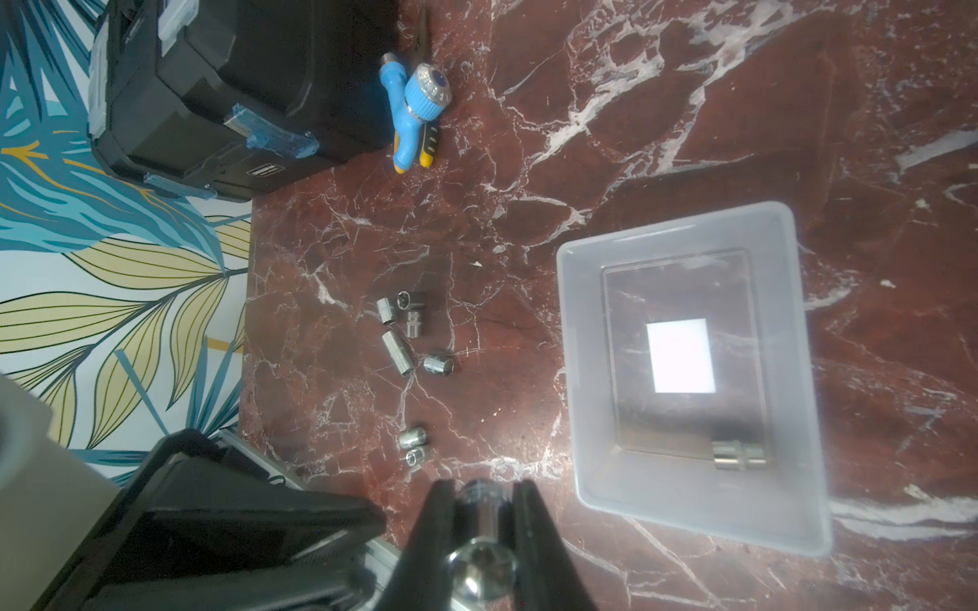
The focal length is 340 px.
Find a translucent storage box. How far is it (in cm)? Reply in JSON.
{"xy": [690, 395], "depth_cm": 23.1}
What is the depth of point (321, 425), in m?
0.46
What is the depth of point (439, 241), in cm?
35.6
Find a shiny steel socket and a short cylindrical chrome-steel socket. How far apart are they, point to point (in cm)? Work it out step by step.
Shiny steel socket: at (385, 306), depth ≈ 37.8 cm
Short cylindrical chrome-steel socket: at (392, 342), depth ≈ 37.1 cm
Gap in the image plane ≈ 3.7 cm
Depth gap = 37.8 - 37.1 = 0.7 cm
Straight-line distance = √(gap in the image plane² + depth gap²) = √(3.7² + 0.7²) = 3.8 cm
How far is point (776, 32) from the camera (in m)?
0.21
